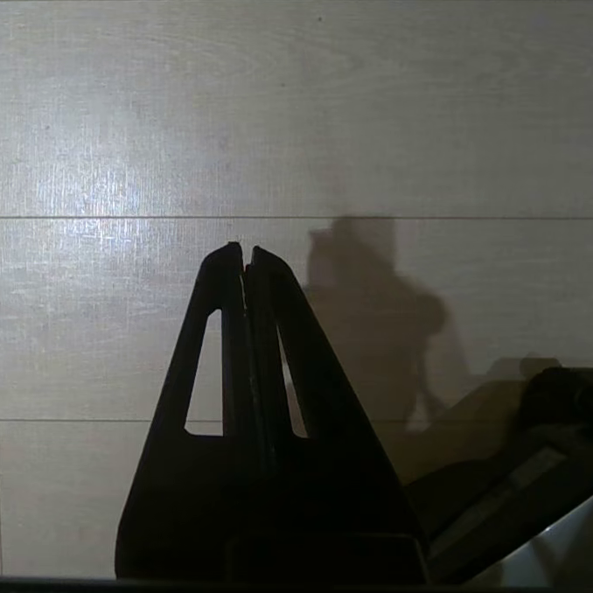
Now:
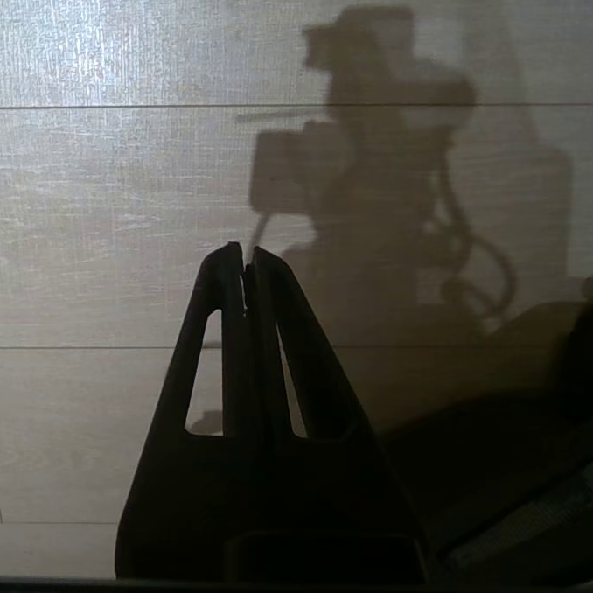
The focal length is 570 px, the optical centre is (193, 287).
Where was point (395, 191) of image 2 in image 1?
[355, 285]
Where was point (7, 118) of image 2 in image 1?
[49, 225]
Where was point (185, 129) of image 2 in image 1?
[187, 234]
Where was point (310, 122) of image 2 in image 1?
[285, 230]
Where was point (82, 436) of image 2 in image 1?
[89, 508]
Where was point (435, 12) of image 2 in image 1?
[371, 152]
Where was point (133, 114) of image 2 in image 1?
[148, 223]
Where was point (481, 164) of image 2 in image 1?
[421, 264]
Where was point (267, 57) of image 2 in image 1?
[249, 182]
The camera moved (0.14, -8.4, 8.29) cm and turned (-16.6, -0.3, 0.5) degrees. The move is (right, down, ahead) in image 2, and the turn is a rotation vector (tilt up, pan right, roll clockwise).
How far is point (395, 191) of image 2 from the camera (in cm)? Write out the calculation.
Match in image 1: (355, 285)
Lens distortion: small
With the camera's turn undone = (355, 285) rotated by (16.6, 0.3, -0.5) degrees = (365, 113)
Shift in y = 113 − 191 = -78 px
Pixels from centre = 113 − 287 = -174 px
Depth = (focal length × move down − pixels from centre × move ahead) ÷ shift = (570 × (-8.4) − (-174) × 8.29) ÷ (-78) = (-4788 − (-1442.46)) ÷ (-78) = -3345.54 ÷ (-78) = 42.9 cm
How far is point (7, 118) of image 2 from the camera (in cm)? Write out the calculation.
Match in image 1: (49, 225)
Lens distortion: small
With the camera's turn undone = (49, 225) rotated by (16.6, 0.3, -0.5) degrees = (40, 49)
Shift in y = 49 − 118 = -69 px
Pixels from centre = 49 − 287 = -238 px
Depth = (focal length × move down − pixels from centre × move ahead) ÷ shift = (570 × (-8.4) − (-238) × 8.29) ÷ (-69) = (-4788 − (-1973.02)) ÷ (-69) = -2814.98 ÷ (-69) = 40.8 cm
